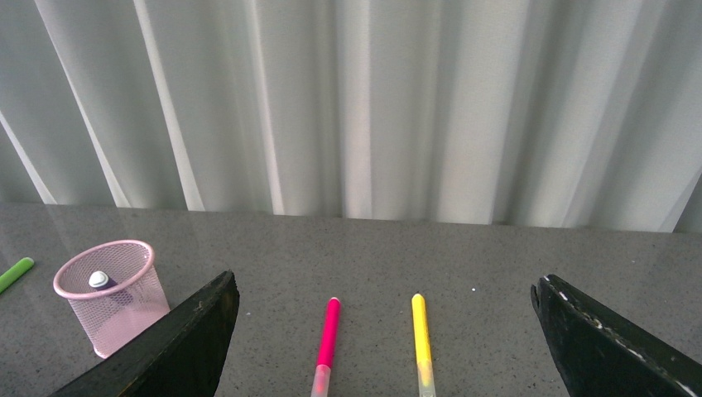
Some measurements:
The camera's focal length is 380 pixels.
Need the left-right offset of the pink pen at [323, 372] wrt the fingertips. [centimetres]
3.5 centimetres to the left
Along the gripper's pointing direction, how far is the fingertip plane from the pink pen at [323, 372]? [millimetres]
129 millimetres
